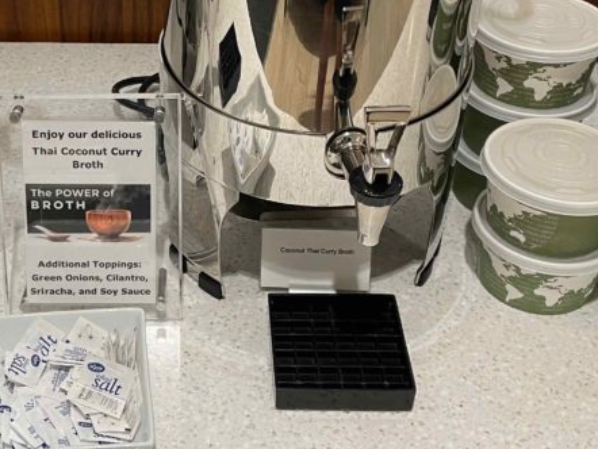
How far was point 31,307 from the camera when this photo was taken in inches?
32.2

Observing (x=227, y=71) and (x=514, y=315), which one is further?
(x=514, y=315)

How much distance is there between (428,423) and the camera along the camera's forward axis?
785 mm

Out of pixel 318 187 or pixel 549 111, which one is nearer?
pixel 318 187

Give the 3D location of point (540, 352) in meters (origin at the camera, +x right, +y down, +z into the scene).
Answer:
(0.19, 0.10, 0.85)

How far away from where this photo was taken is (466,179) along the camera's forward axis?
97 centimetres

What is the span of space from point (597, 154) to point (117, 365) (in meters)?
0.41

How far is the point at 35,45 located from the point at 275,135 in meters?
0.47

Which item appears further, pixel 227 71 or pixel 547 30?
pixel 547 30

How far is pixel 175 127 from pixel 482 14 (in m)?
0.29

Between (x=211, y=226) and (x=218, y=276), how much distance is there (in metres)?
0.05

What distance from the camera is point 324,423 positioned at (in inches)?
30.5

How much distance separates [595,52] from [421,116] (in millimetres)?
210

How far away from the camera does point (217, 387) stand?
2.60 ft

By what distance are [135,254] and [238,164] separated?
105 mm

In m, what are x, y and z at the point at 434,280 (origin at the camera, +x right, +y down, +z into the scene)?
(0.11, 0.05, 0.90)

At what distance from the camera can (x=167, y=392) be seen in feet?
2.57

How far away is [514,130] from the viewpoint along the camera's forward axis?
0.86 m

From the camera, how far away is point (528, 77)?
90 centimetres

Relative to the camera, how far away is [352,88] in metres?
0.73

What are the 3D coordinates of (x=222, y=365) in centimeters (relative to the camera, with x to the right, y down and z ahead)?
(-6, 11, 81)
